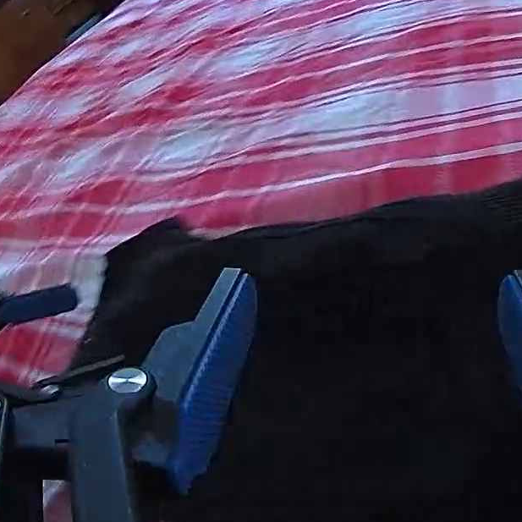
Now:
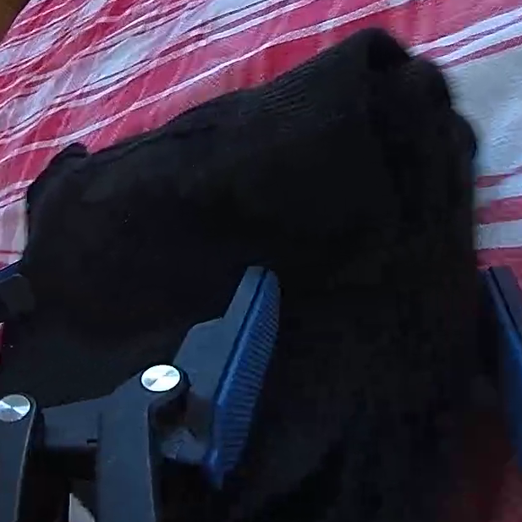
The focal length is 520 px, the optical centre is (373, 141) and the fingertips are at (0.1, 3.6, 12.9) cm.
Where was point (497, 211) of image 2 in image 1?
out of view
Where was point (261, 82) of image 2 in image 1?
[384, 198]
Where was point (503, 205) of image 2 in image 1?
out of view
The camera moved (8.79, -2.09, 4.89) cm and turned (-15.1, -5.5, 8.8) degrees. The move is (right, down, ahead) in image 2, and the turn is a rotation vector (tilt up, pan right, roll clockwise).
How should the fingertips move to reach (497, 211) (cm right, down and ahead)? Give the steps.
Match in image 1: out of view, so can't triangulate
Depth by eye ≈ 13.0 cm
Right of the camera = (x - centre x) × depth / focal length = (497 - 373) × 13.0 / 520 = 3.1 cm
Down from the camera = (y - centre y) × depth / focal length = (211 - 141) × 13.0 / 520 = 1.8 cm
From the fingertips = (right, down, depth) - fingertips = (3.1, 1.8, 13.0) - (0.1, 3.6, 12.9) = (3.0, -1.8, 0.1) cm
Is that point where the fingertips would close? maybe
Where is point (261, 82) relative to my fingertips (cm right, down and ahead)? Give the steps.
Match in image 1: (384, 198)
Lens distortion: small
Without the rotation = (384, 198) rotated by (15.1, 5.5, -8.8) degrees = (433, 54)
Disparity in x = 433 - 261 = 172 px
Pixels from centre = 433 - 373 = 60 px
Depth = (focal length × move right - pixels from centre × move ahead) / disparity = (520 × 8.79 - 60 × 4.89) / 172 = (4570.8 - 293.4) / 172 = 4277.4 / 172 = 24.9 cm
Right of the camera ≈ -5.5 cm
Down from the camera ≈ -2.9 cm
From the fingertips = (right, down, depth) - fingertips = (-5.5, -2.9, 24.9) - (0.1, 3.6, 12.9) = (-5.6, -6.5, 12.0) cm
Is that point where the fingertips would close? no
